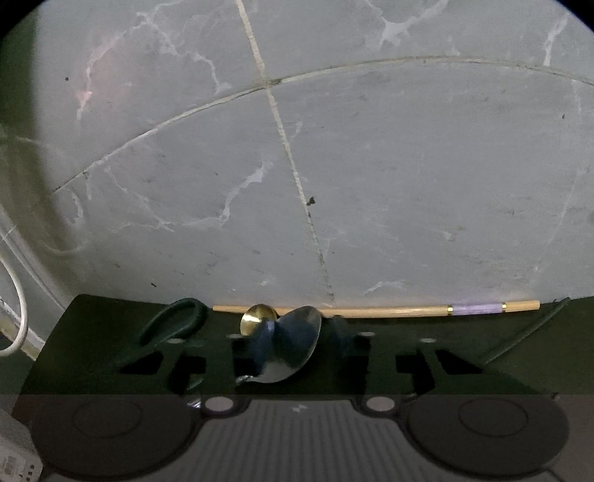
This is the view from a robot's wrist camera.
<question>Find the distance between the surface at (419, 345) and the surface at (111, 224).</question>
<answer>0.210 m</answer>
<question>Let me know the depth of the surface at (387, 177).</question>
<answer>0.106 m</answer>
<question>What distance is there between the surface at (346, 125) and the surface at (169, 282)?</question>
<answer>0.176 m</answer>
